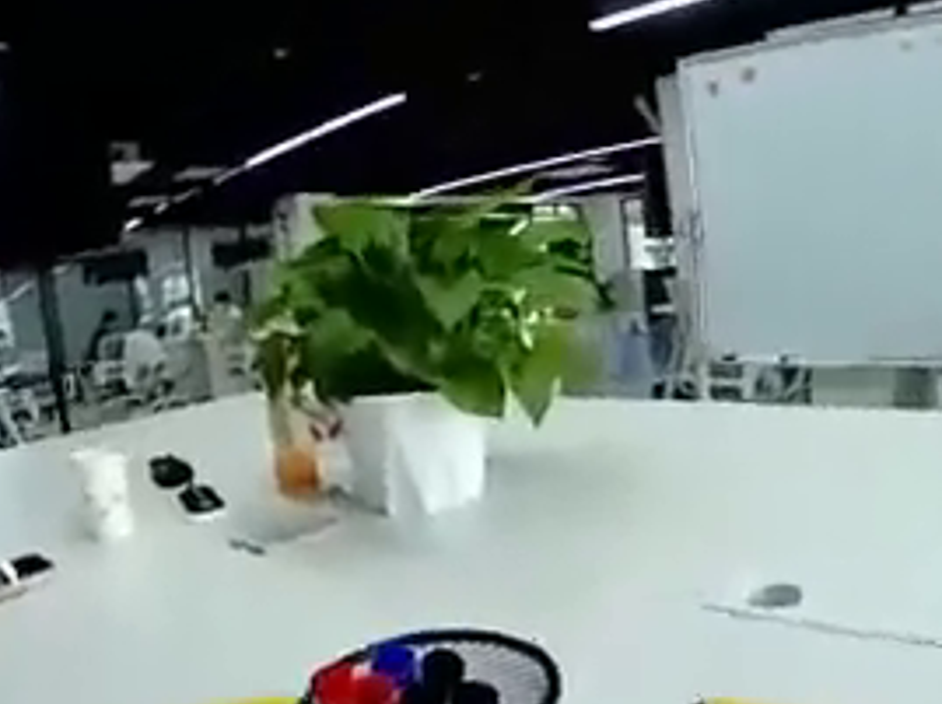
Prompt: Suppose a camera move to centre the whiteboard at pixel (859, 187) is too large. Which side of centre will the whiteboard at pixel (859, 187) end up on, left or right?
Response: left

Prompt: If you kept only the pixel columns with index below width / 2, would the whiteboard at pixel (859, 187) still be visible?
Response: no

